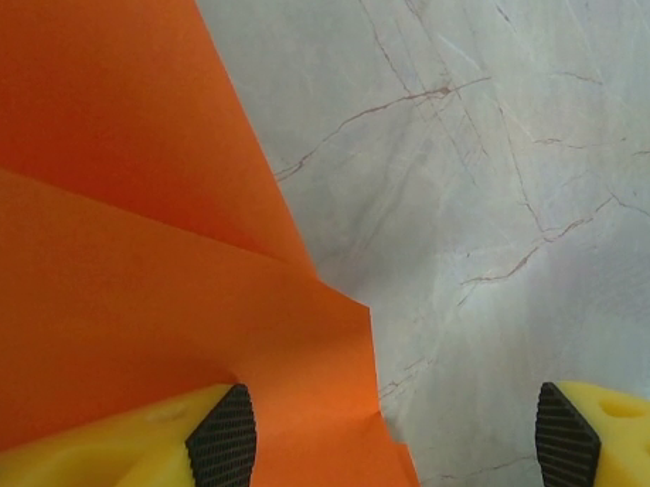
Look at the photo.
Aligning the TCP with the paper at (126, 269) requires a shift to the left.
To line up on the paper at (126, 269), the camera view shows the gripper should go up.
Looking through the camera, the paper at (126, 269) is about 0.08 m away.
